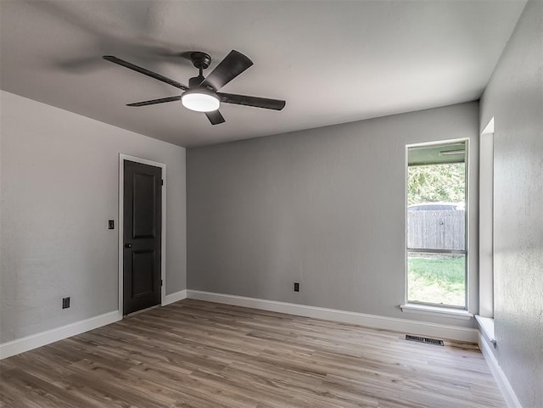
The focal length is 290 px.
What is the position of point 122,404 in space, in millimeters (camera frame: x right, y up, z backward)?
(-1067, -1434, -2043)

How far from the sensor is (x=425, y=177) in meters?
3.37

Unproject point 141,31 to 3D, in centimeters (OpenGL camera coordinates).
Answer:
(-85, 112, -186)

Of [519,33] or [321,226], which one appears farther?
[321,226]

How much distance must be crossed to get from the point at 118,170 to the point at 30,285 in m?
1.62

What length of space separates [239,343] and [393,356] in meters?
1.54

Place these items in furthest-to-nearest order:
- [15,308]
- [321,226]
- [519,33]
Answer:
1. [321,226]
2. [15,308]
3. [519,33]

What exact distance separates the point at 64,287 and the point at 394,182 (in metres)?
3.98

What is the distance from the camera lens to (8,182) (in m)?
2.78

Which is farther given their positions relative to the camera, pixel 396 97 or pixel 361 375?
pixel 396 97

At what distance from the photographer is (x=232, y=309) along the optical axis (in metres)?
4.22

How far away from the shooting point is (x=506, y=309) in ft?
6.63

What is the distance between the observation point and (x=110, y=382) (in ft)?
7.55

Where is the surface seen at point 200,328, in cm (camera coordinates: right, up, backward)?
(-86, -151, -346)

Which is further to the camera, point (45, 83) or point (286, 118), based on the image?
point (286, 118)

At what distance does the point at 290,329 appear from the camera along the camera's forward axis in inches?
134

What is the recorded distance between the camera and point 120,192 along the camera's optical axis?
383 centimetres

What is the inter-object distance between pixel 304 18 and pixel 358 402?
103 inches

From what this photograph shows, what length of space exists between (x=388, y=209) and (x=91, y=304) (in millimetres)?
3779

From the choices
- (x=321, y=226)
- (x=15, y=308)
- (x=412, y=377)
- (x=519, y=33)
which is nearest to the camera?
(x=519, y=33)

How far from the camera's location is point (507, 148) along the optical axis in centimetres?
202

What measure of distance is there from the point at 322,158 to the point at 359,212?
872 millimetres

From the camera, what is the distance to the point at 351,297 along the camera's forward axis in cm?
361
